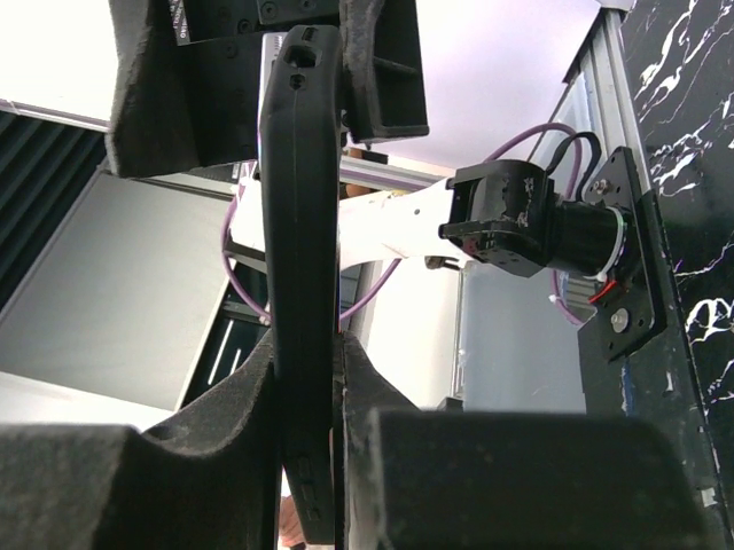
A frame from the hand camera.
Measured from the camera, the surface at 197,434 is 0.070 m away.
Measured from the camera, the surface at 78,253 is 2.947 m away.
The surface at 59,83 is at a depth of 0.765 m.
In camera coordinates, the surface at 192,431 has a depth of 0.072 m.
